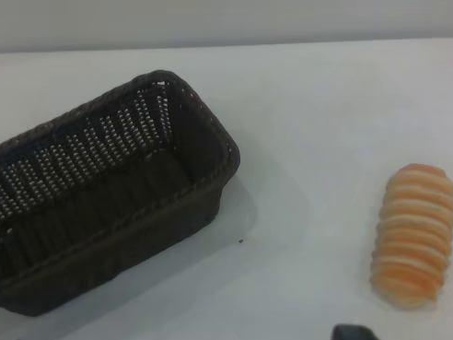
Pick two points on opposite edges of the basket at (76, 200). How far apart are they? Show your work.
True size: about 17.3 cm
Edges: (43, 124), (119, 272)
Size in pixels = sqrt((119 - 43)^2 + (272 - 124)^2) = 166 px
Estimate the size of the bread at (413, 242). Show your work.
True size: about 13.7 cm
Edges: (402, 306), (427, 165)
Size in pixels = sqrt((427 - 402)^2 + (306 - 165)^2) = 143 px
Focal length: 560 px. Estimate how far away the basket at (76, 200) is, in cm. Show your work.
Depth = focal length * true size / size in pixels = 560 * 17.3 / 166 = 58.4 cm
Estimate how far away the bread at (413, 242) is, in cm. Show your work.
Depth = focal length * true size / size in pixels = 560 * 13.7 / 143 = 53.7 cm
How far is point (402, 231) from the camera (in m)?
0.489
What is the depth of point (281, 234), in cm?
57.4
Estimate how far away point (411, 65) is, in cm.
67.2
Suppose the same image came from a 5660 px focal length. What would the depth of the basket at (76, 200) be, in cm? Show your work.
Depth = focal length * true size / size in pixels = 5660 * 17.3 / 166 = 589.9 cm
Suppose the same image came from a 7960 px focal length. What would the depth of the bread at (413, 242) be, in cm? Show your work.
Depth = focal length * true size / size in pixels = 7960 * 13.7 / 143 = 762.6 cm
